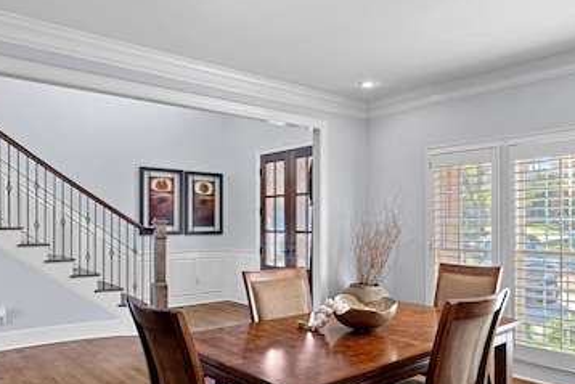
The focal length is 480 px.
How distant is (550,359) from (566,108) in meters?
1.86

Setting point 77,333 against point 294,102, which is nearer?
point 294,102

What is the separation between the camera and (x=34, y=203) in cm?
617

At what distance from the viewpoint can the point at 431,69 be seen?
154 inches

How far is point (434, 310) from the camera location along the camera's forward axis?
291cm

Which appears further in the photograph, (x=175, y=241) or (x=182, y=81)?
(x=175, y=241)

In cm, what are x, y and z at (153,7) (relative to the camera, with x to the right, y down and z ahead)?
(-74, -104, 294)

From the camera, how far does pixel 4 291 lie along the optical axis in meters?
5.11

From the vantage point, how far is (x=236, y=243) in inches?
307

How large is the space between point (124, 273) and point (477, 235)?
477 cm

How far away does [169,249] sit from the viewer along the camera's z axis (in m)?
7.39

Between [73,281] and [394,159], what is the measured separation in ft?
12.0

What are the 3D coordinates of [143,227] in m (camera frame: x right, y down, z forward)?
(-1.89, 0.49, 6.69)

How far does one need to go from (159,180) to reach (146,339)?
18.7 ft

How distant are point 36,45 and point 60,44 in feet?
0.45

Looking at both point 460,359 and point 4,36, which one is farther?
point 4,36

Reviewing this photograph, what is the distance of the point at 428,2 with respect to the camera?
9.03ft

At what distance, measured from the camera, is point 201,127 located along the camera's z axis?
25.7ft

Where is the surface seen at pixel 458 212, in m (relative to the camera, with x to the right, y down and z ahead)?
(1.49, 0.18, 4.07)

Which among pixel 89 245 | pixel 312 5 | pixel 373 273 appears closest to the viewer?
pixel 312 5

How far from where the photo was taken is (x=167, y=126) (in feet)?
24.8

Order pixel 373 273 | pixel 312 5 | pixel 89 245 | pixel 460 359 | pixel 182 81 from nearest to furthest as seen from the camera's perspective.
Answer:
pixel 460 359
pixel 312 5
pixel 182 81
pixel 373 273
pixel 89 245

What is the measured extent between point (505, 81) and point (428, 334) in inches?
95.1
